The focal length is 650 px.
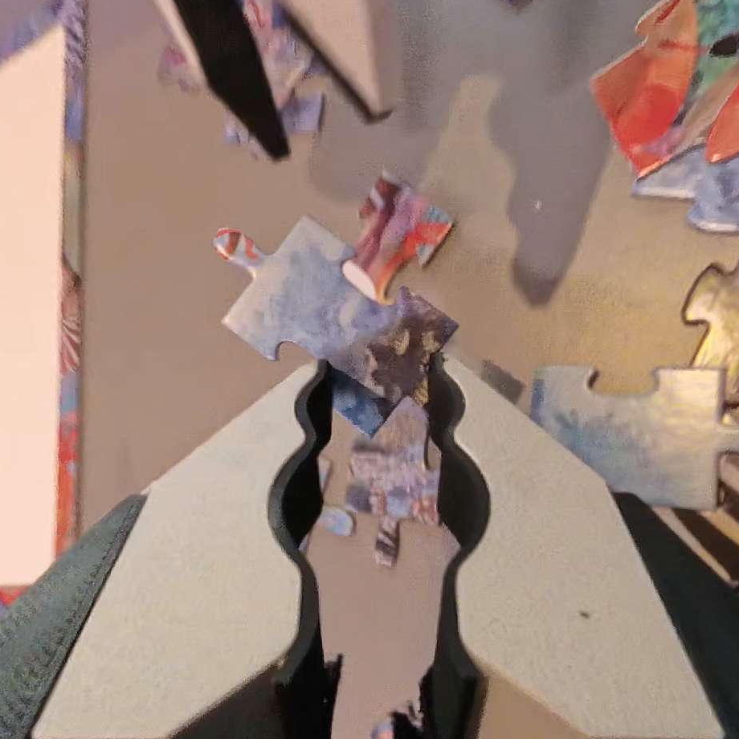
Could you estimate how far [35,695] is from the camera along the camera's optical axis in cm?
6.4

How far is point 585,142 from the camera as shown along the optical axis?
18.4 centimetres

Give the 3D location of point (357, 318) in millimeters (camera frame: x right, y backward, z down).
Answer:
(-3, -158, -11)

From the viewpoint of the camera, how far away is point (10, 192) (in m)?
0.347

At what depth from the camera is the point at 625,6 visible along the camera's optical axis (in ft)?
0.609

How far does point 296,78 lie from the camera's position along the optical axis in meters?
0.249

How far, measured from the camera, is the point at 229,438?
0.106 meters

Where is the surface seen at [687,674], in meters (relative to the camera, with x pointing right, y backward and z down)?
(0.034, -0.065, 0.033)

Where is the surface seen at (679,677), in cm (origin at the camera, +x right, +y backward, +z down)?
(3.3, -6.5, 3.3)

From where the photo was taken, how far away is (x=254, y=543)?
8.4 cm

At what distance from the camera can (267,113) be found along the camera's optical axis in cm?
16.4

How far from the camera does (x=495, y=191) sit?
0.196m
